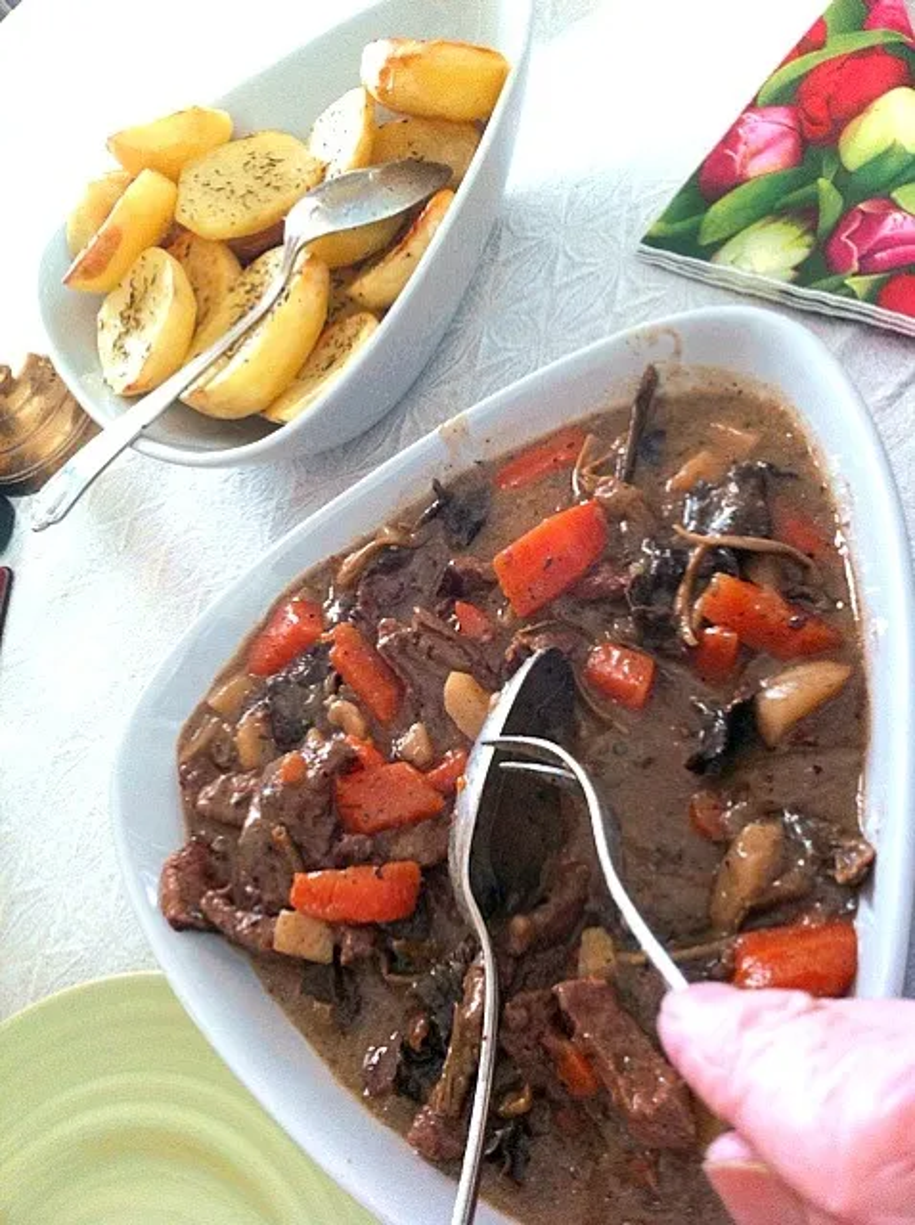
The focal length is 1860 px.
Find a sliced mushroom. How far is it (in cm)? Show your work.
Pixel: (745, 873)
Endpoints: (716, 931), (772, 822)
Span in the image = sqrt((772 - 716)^2 + (931 - 822)^2) = 123 px
True span: about 3.4 cm
Depth = focal length * true span / span in the image = 1860 * 3.4 / 123 = 51.4 cm
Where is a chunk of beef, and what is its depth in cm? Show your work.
Pixel: (452, 1076)
Endpoints: (429, 1158), (481, 965)
Span in the image = sqrt((481 - 429)^2 + (1158 - 965)^2) = 200 px
True span: about 5.6 cm
Depth = focal length * true span / span in the image = 1860 * 5.6 / 200 = 52.1 cm
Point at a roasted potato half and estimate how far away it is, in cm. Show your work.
Pixel: (267, 339)
Endpoints: (219, 416), (316, 257)
Span in the image = sqrt((316 - 219)^2 + (416 - 257)^2) = 186 px
True span: about 6.5 cm
Depth = focal length * true span / span in the image = 1860 * 6.5 / 186 = 65.0 cm
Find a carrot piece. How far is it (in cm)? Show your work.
Pixel: (766, 619)
Endpoints: (703, 594), (837, 645)
Span in the image = sqrt((837 - 703)^2 + (645 - 594)^2) = 143 px
True span: about 4.2 cm
Depth = focal length * true span / span in the image = 1860 * 4.2 / 143 = 54.6 cm
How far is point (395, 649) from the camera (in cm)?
59.4
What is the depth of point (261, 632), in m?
0.626
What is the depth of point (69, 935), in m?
0.630
